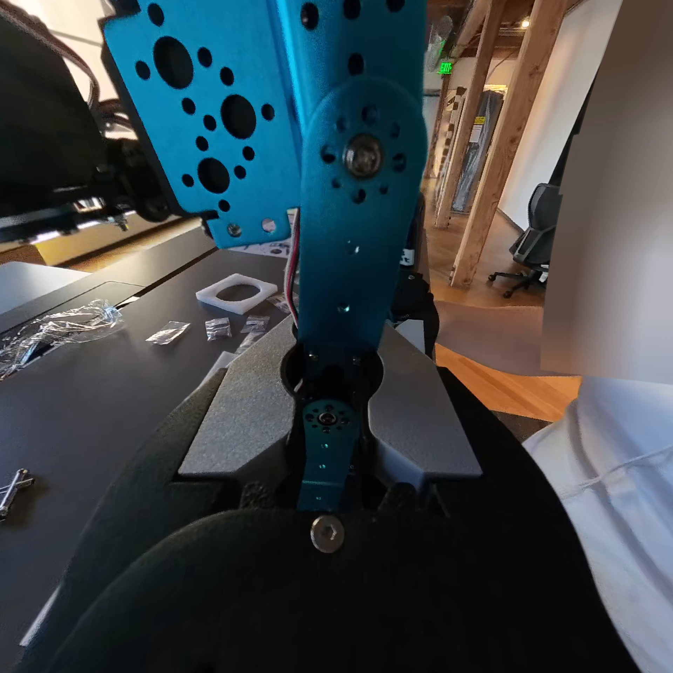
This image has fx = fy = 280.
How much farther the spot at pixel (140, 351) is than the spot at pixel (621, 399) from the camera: 18.3 centimetres.
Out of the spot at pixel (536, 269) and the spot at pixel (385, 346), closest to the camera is the spot at pixel (385, 346).
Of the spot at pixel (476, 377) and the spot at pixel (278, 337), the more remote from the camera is the spot at pixel (476, 377).
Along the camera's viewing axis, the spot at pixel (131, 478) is 6.3 centimetres out.
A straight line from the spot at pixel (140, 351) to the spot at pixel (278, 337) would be 43.4 centimetres long.
